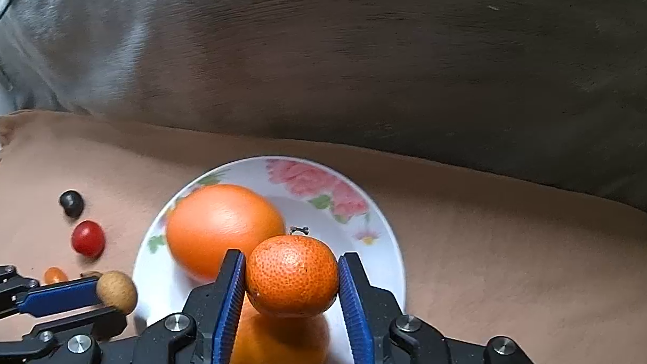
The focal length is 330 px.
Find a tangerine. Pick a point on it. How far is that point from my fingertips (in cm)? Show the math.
Where the fingertips would meet: at (292, 267), depth ≈ 12.9 cm
Tangerine: at (290, 275), depth ≈ 10.8 cm
Forward = object depth − fingertip depth = 10.8 − 12.9 = -2.1 cm
Right of the fingertips ≈ 0.0 cm
Down from the fingertips ≈ -0.3 cm
Distance = √(forward² + right² + down²) = √((-2.1)² + 0.0² + (-0.3)²) = 2.1 cm
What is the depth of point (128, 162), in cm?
30.0
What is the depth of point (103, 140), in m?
0.32
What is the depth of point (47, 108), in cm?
36.1
